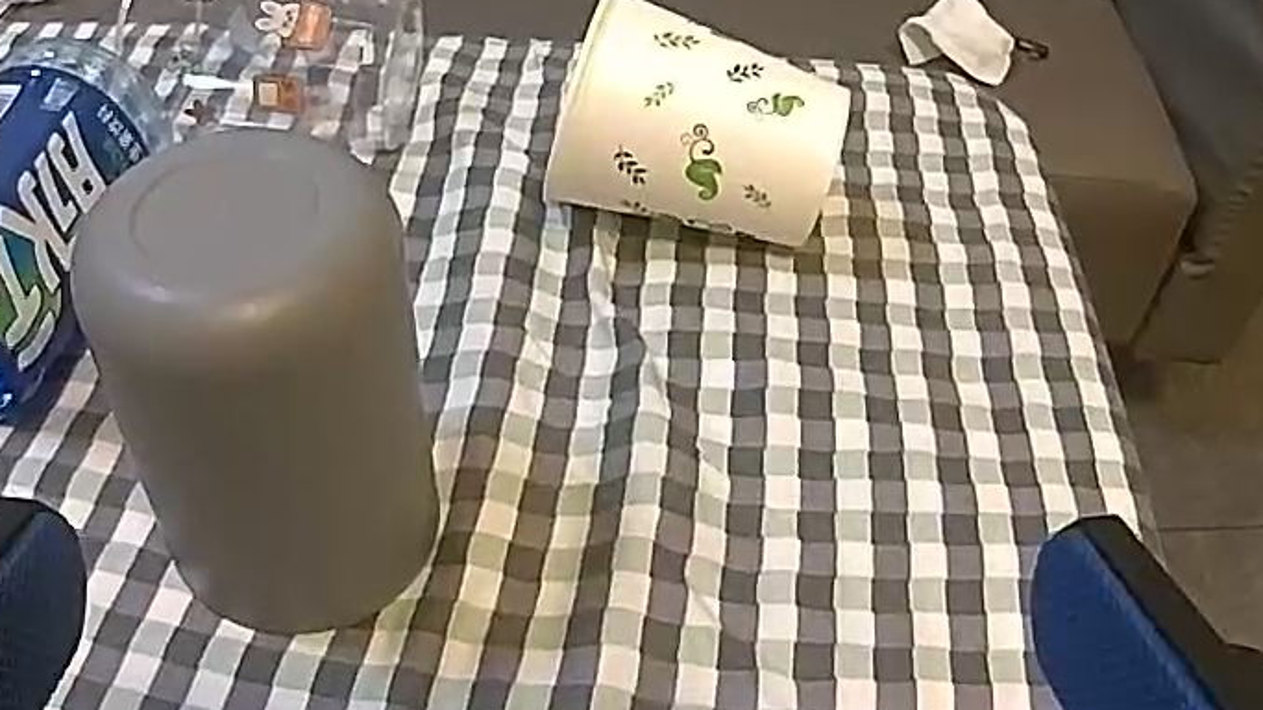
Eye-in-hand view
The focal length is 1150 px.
Query: From the camera's view, the plain grey cylindrical cup at pixel [241, 272] is on which side of the white paper cup at pixel [692, 122]: right or left?
Result: left
Query: To slide the white paper cup at pixel [692, 122] away from the plain grey cylindrical cup at pixel [241, 272], which way do I push it, left or right, from the camera's view?
Result: right
Query: A curtain is raised over the photo from its bottom edge. Which of the plain grey cylindrical cup at pixel [241, 272] or the white paper cup at pixel [692, 122] gets covered first?
Result: the plain grey cylindrical cup
